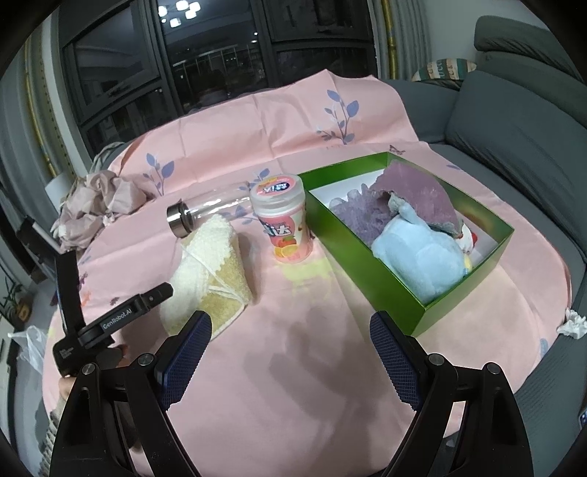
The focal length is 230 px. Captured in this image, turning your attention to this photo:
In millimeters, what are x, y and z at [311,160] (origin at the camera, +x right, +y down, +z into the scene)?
(51, -232, 543)

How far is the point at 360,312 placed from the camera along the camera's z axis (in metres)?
0.236

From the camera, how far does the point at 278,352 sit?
0.220 meters

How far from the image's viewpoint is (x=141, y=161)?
56.5cm

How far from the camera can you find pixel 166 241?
0.408 metres

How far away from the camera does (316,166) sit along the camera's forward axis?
0.511m

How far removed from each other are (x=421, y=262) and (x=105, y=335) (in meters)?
0.290

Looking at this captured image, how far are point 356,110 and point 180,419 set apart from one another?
2.573 ft

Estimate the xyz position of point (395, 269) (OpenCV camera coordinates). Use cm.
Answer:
(9.0, 1.6, 18.3)

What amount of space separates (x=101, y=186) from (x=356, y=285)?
2.383 ft

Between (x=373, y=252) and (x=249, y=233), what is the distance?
0.236 m

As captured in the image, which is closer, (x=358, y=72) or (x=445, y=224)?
(x=445, y=224)

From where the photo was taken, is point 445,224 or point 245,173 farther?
point 245,173

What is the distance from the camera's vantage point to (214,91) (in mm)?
1023

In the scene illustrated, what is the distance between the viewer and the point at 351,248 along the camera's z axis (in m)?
0.233

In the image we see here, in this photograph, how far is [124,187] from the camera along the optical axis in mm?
524

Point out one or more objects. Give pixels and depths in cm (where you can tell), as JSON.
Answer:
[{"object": "light blue plush toy", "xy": [426, 257], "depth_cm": 17.4}, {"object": "green box", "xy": [371, 264], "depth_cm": 20.5}, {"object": "white tissue", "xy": [572, 323]}, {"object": "grey sofa", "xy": [514, 121]}, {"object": "purple cloth", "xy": [415, 190], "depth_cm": 22.4}, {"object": "pink snack canister", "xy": [284, 220], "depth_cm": 25.8}]

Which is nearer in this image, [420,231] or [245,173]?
[420,231]
